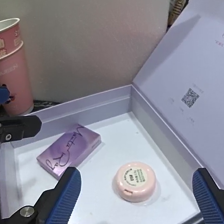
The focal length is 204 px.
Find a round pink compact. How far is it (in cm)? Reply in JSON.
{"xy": [136, 181], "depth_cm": 23.3}
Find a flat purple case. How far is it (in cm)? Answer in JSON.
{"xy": [70, 153], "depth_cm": 27.0}
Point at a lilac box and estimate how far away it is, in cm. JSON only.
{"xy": [62, 106], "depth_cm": 29.3}
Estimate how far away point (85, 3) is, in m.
0.258
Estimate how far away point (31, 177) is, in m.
0.253
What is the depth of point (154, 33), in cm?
29.2
